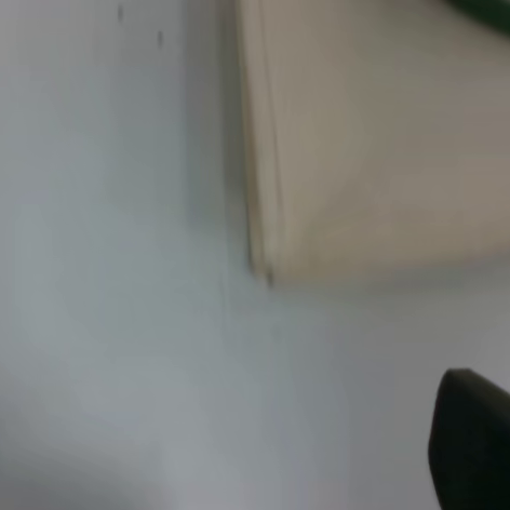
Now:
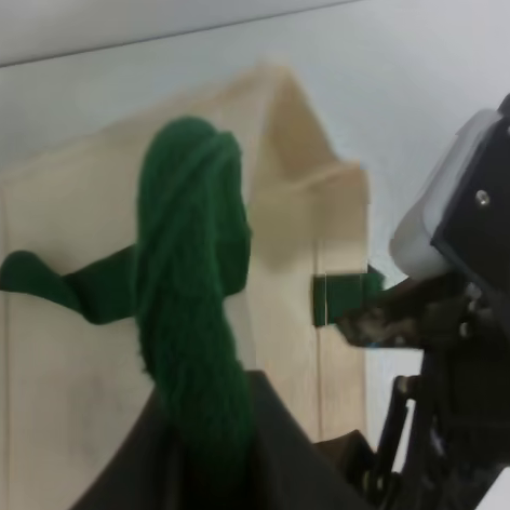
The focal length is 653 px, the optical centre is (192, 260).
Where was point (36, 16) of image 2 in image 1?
out of view
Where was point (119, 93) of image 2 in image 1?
out of view
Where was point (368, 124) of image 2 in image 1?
out of view
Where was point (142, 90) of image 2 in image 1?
out of view
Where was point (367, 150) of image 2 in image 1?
out of view
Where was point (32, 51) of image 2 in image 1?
out of view
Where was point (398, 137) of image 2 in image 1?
out of view
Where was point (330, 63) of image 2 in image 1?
out of view
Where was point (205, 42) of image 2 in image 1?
out of view
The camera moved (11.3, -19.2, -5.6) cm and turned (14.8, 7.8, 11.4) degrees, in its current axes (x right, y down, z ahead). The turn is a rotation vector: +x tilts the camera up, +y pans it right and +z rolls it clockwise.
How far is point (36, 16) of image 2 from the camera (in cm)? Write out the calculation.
Match in image 1: out of view, so can't triangulate
Depth by eye ≈ 44.8 cm
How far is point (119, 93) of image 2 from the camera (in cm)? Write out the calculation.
Match in image 1: out of view, so can't triangulate
Depth by eye ≈ 48.8 cm
